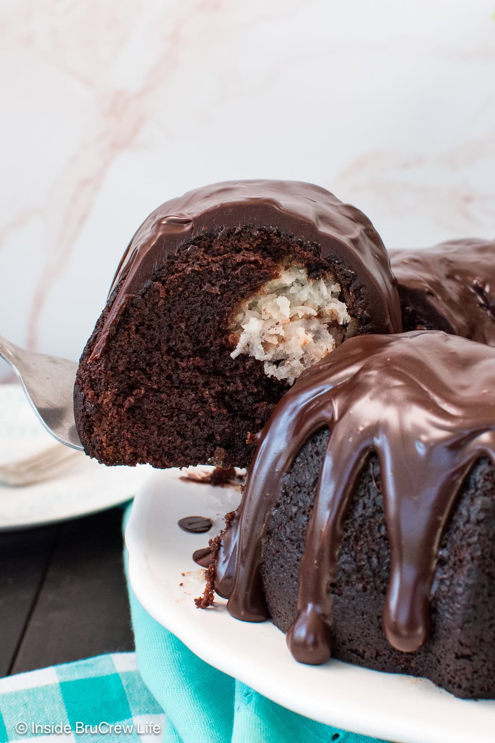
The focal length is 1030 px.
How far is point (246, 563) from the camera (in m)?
0.257
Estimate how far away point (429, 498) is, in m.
0.228
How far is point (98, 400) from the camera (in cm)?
28.6
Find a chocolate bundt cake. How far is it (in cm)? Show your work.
Location: (225, 319)
Endpoints: (83, 443), (357, 209)
Size in the image = √((357 − 83)² + (443 − 209)²) = 360 px
Physical size ≈ 9.9 cm
Distance from the camera = focal length × physical size / size in the image = 1030 × 9.9 / 360 = 28.3 cm
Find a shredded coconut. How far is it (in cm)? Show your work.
Location: (290, 322)
Endpoints: (234, 358), (338, 284)
Size in the image = √((338 − 234)² + (358 − 284)²) = 128 px
Physical size ≈ 3.5 cm
Distance from the camera = focal length × physical size / size in the image = 1030 × 3.5 / 128 = 28.2 cm
